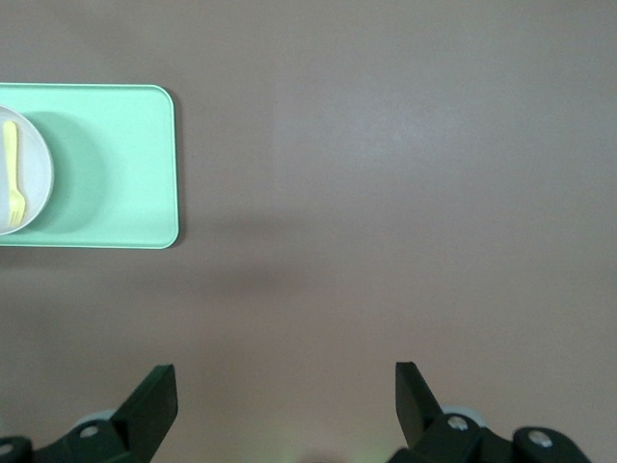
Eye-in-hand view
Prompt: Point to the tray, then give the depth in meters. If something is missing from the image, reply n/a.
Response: (117, 164), 0.615 metres

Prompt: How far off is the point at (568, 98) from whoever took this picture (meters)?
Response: 0.582

